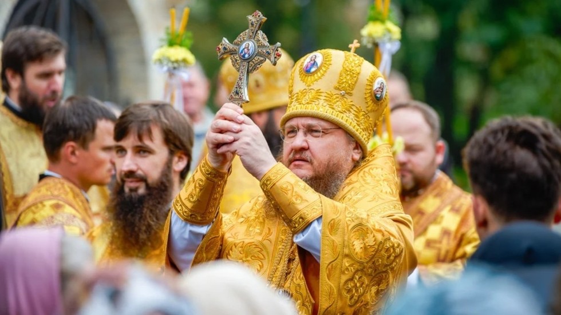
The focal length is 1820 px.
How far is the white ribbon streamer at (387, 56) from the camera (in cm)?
1198.8
